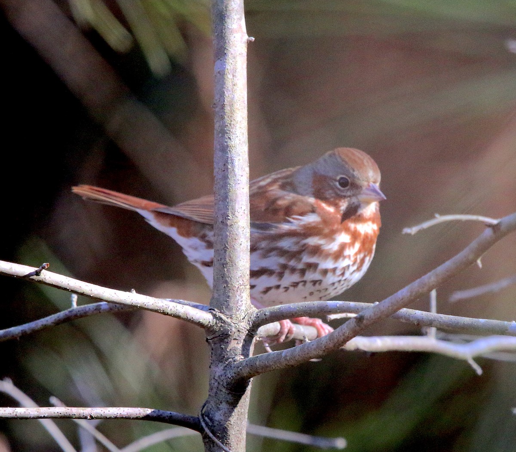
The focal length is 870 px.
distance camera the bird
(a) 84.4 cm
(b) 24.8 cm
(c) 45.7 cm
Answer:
c
